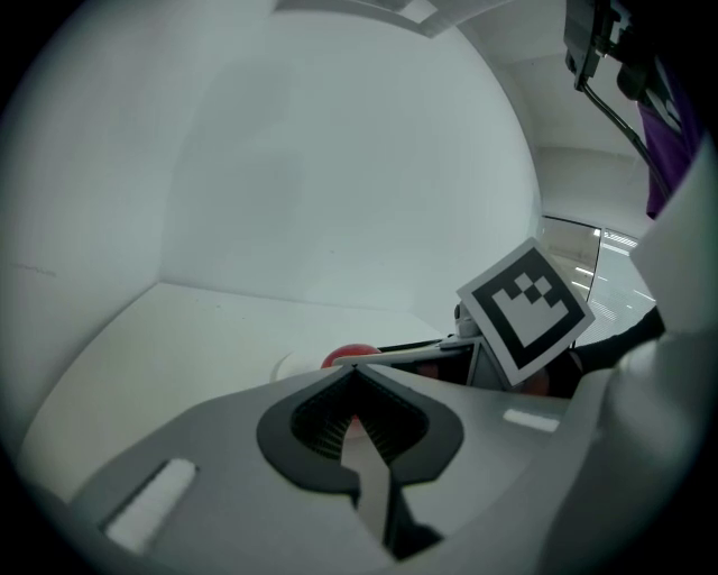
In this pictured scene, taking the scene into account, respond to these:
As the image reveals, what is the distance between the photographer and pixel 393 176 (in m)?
0.431

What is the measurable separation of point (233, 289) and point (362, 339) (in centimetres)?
32.8

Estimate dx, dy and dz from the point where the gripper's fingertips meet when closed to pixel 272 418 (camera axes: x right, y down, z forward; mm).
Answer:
(-41, -3, -59)

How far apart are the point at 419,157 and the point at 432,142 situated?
0.330 feet

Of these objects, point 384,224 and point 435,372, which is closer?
point 435,372

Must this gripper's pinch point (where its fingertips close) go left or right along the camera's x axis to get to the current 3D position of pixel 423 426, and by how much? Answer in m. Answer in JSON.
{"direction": "right", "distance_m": 0.017}

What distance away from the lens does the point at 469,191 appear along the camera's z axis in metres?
0.611

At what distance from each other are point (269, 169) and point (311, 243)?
0.635 feet

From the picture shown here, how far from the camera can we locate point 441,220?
22.92 inches

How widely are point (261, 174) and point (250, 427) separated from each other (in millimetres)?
416

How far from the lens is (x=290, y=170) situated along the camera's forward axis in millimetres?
314

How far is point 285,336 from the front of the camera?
0.297 m

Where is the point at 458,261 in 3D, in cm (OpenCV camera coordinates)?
(46.5, -12.2, 72.7)

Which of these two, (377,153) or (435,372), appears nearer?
(435,372)

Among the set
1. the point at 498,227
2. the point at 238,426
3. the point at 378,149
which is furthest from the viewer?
the point at 498,227

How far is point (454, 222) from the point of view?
0.624m

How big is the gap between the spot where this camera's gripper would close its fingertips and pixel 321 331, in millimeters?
266

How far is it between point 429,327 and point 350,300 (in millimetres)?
332

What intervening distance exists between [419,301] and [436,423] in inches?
26.23

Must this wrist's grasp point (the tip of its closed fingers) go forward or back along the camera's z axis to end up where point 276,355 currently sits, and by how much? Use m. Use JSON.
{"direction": "forward", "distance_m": 0.137}

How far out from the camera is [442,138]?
1.498 feet

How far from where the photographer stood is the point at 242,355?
0.707 ft

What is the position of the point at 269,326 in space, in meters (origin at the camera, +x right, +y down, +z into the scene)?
(-0.175, 0.077, 0.303)

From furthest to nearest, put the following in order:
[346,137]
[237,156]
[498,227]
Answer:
[498,227] > [346,137] > [237,156]

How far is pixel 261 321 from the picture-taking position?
0.304 meters

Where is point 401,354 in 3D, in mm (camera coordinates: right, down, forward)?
(26, 43, 102)

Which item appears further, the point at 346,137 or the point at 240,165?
the point at 346,137
